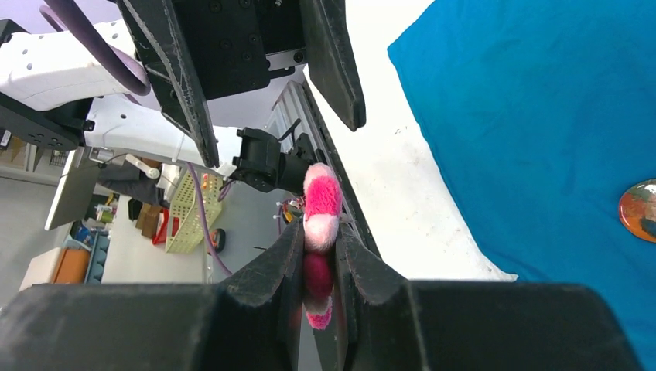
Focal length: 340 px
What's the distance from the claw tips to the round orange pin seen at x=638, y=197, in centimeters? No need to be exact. The round orange pin seen at x=638, y=197 sits 24 cm from the gripper's fingertips.
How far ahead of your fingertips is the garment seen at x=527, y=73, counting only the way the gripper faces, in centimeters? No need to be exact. The fingertips would draw level with the garment seen at x=527, y=73 after a forward move of 21 cm.
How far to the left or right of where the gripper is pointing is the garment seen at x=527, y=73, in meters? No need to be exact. The side offset from the fingertips to the garment seen at x=527, y=73 works out to 0.20 m right.
